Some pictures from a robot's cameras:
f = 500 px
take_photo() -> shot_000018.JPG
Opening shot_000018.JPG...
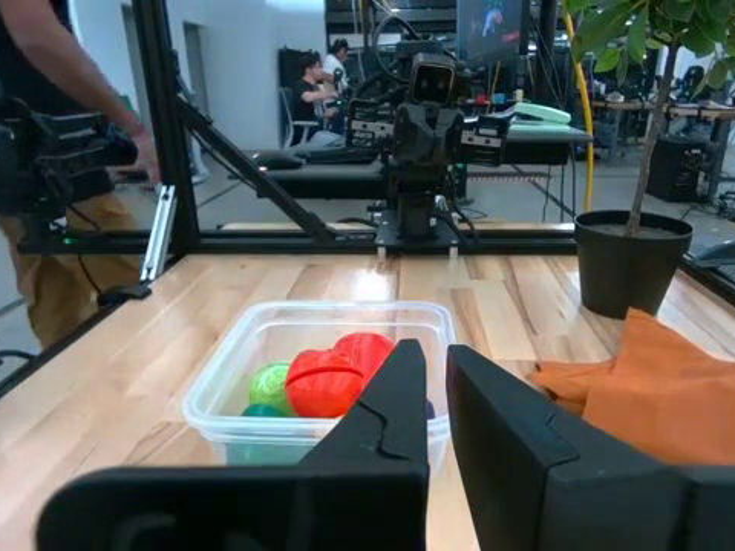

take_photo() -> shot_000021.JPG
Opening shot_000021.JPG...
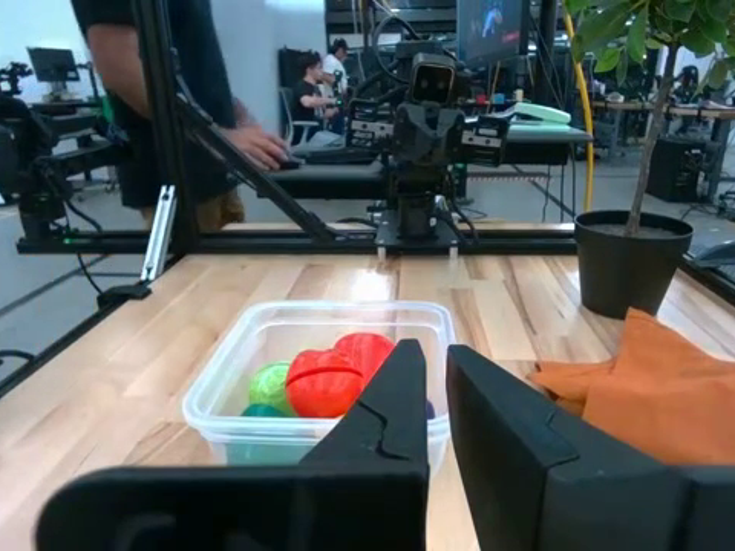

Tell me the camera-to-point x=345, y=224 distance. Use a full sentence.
Measured from the camera, point x=345, y=224 is 35.8 inches away.

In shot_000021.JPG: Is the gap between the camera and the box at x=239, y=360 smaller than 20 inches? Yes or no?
yes

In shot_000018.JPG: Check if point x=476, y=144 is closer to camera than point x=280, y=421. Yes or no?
no

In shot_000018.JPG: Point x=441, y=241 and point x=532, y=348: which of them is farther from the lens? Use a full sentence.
Given point x=441, y=241 and point x=532, y=348, the farther one from the lens is point x=441, y=241.

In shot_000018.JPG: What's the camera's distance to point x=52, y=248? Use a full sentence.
Relative to the camera, point x=52, y=248 sits at a depth of 31.7 inches.

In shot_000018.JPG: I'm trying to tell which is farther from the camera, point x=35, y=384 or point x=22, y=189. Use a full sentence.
Checking point x=35, y=384 against point x=22, y=189, the farther from the camera turns out to be point x=22, y=189.

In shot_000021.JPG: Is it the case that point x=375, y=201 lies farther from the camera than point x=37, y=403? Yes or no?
yes

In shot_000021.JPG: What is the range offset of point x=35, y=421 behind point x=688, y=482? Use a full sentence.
Along the optical axis, point x=35, y=421 is offset behind point x=688, y=482 by 14.2 inches.

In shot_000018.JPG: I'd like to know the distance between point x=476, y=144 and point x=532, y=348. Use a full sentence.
The real-world distance between point x=476, y=144 and point x=532, y=348 is approximately 9.8 inches.

